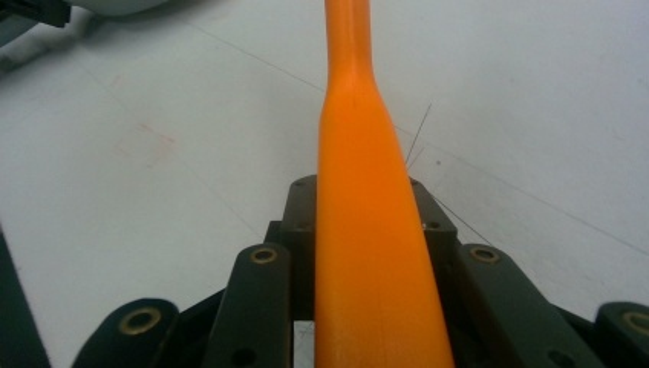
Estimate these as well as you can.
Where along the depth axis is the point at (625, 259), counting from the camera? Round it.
0.13 metres.

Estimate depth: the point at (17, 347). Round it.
0.16 metres.

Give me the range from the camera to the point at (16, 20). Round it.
0.28 metres.

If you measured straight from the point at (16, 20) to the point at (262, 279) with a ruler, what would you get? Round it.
0.37 metres.

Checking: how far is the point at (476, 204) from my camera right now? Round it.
0.15 metres.

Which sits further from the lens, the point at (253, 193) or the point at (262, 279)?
The point at (253, 193).

